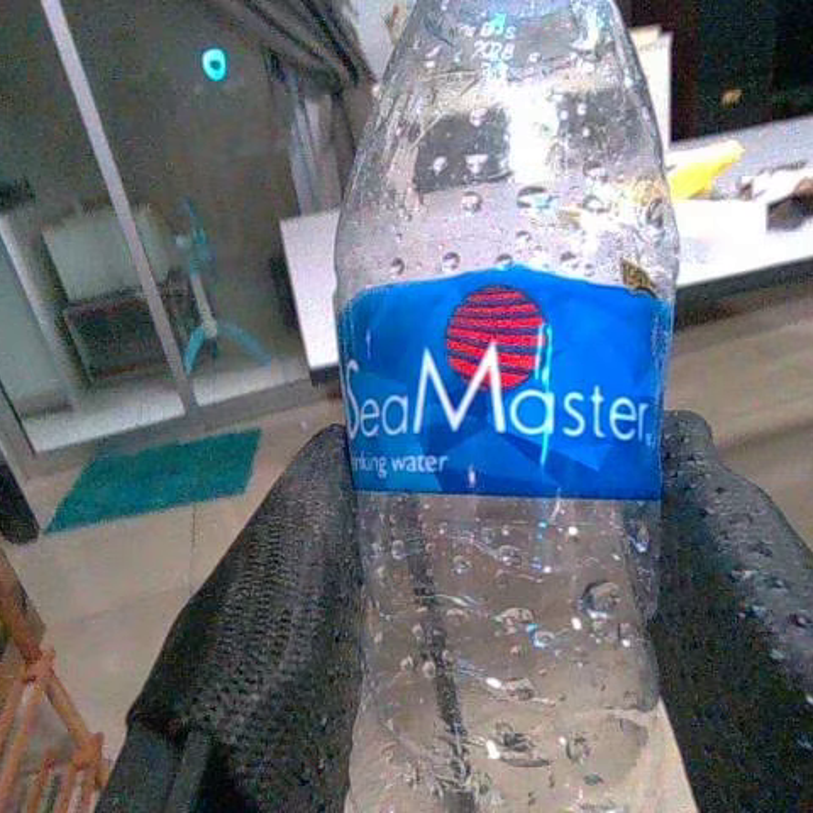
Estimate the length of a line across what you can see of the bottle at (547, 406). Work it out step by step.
Real size ~ 4.0 cm
Opposite edges: (344, 406), (661, 406)
Apparent size = 661 - 344 = 317 px
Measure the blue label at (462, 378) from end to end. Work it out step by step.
Real size ~ 4.0 cm
Opposite edges: (343, 375), (661, 385)
Apparent size = sqrt((661 - 343)**2 + (385 - 375)**2) = 318 px
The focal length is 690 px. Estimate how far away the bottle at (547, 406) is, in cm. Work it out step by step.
Depth = focal length * real size / apparent size = 690 * 4.0 / 317 = 8.7 cm
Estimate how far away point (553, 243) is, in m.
0.08
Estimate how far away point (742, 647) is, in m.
0.06
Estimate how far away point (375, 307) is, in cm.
8.5
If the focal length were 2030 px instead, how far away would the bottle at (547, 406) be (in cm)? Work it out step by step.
Depth = focal length * real size / apparent size = 2030 * 4.0 / 317 = 25.6 cm
